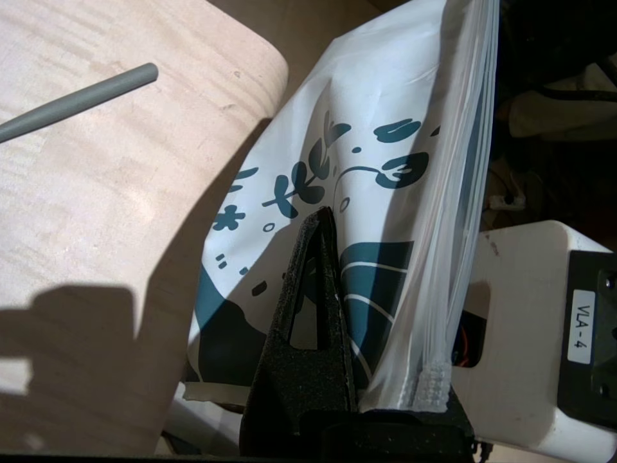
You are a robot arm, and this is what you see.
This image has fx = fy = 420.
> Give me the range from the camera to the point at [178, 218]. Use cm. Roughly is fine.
Around 27 cm.
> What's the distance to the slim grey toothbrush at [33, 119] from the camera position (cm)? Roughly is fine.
Around 23 cm.
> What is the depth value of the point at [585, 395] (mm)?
Around 216 mm.
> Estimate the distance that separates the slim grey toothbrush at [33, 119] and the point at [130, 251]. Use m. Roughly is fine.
Around 0.09 m.
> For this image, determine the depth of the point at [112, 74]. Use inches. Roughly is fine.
Around 10 in.
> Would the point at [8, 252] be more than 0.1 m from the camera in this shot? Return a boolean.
True
